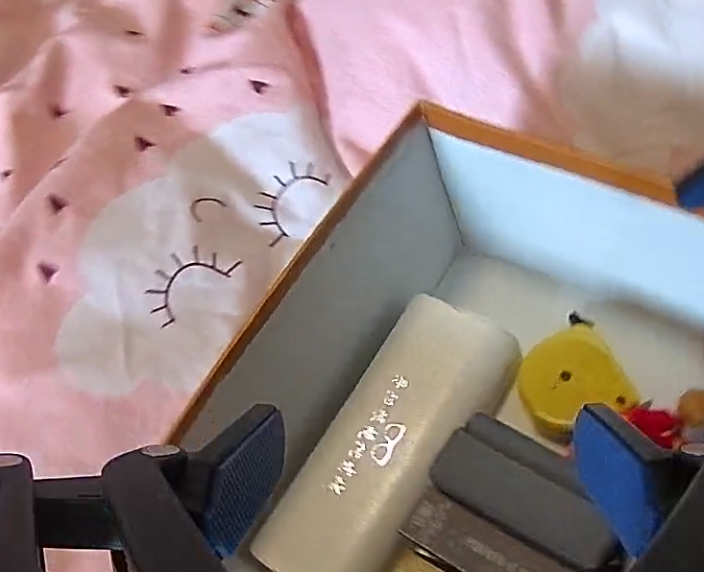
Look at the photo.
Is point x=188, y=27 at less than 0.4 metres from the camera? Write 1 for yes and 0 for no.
0
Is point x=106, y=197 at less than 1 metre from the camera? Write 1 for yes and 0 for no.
1
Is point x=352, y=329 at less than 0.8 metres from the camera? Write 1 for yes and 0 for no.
1
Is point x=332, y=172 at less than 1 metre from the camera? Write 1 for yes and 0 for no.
1
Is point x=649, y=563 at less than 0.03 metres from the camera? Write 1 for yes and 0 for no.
0
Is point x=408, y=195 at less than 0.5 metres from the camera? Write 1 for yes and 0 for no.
1
